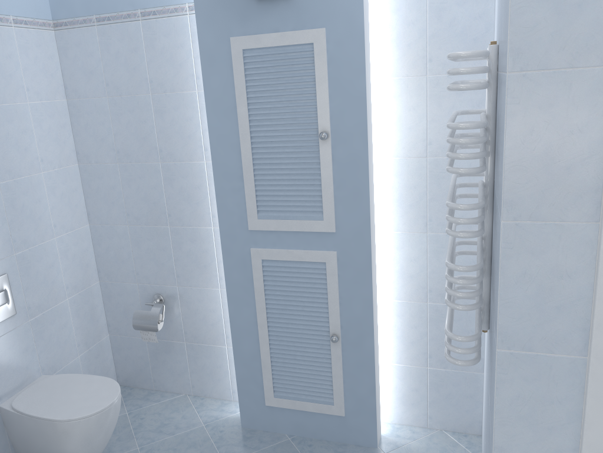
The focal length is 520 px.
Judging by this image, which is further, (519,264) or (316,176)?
(316,176)

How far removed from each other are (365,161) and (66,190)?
1.60m

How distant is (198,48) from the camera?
94.2 inches

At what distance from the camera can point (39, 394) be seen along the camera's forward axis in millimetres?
2382

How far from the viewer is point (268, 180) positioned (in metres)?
2.25

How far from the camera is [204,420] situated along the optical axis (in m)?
2.75

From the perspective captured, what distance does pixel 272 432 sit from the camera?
2.62m

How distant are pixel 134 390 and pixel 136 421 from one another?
0.31m

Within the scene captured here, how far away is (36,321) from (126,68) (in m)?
1.30

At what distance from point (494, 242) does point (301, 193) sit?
2.92ft

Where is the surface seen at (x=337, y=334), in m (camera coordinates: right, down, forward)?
(0.16, 0.48, 2.34)

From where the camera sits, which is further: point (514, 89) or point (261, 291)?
point (261, 291)

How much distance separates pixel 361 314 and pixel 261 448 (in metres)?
0.85

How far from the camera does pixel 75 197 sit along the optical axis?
9.05 feet

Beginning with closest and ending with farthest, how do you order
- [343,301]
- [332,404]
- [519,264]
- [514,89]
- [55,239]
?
[514,89] → [519,264] → [343,301] → [332,404] → [55,239]

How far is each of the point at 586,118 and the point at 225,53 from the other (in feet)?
4.82

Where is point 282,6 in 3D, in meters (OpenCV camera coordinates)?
(-0.07, -0.85, 2.03)

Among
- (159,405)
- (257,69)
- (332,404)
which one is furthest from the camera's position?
(159,405)

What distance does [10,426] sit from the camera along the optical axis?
234cm

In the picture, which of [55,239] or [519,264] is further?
[55,239]

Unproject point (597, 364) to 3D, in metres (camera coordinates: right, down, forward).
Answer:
(0.69, 0.32, 1.23)

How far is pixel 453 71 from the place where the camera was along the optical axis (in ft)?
4.45

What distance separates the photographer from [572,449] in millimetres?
1320
